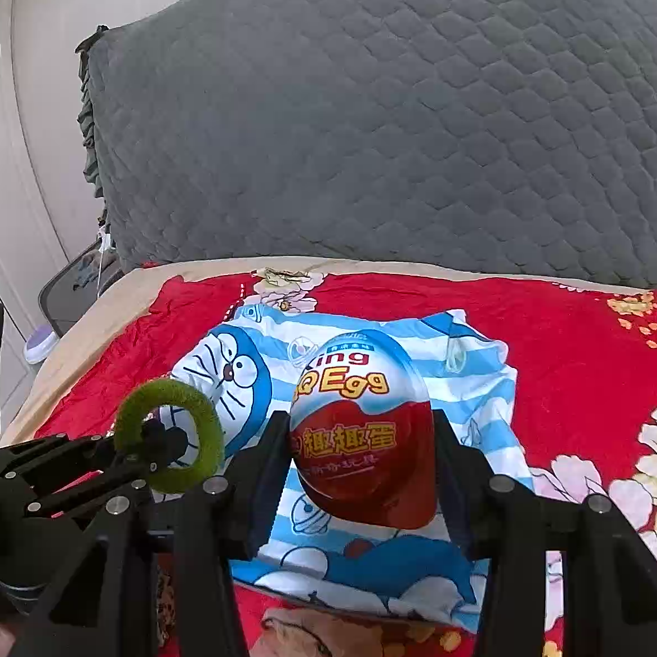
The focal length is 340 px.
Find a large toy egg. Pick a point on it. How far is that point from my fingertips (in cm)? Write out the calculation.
Where the fingertips would meet: at (363, 424), depth ≈ 12.9 cm
Large toy egg: at (361, 432), depth ≈ 9.4 cm
Forward = object depth − fingertip depth = 9.4 − 12.9 = -3.5 cm
Right of the fingertips ≈ -0.1 cm
Down from the fingertips ≈ -0.8 cm
Distance = √(forward² + right² + down²) = √((-3.5)² + (-0.1)² + (-0.8)²) = 3.6 cm
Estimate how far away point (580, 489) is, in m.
0.21
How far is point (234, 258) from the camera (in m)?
0.59
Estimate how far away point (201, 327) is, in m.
0.42
